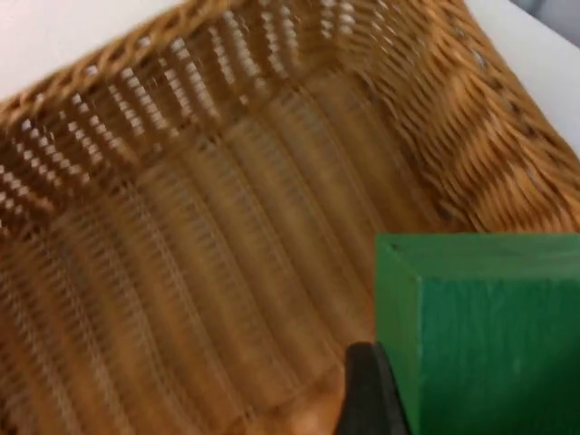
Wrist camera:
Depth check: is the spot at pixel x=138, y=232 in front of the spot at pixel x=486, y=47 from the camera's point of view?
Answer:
no
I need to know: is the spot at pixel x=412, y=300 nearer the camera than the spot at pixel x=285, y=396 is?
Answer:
yes
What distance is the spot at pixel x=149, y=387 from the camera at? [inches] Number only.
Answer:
9.9
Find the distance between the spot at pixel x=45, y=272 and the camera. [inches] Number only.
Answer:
10.6
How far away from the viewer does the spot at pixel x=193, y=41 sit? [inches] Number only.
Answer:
9.4
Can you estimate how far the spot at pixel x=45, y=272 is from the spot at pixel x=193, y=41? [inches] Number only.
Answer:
5.1
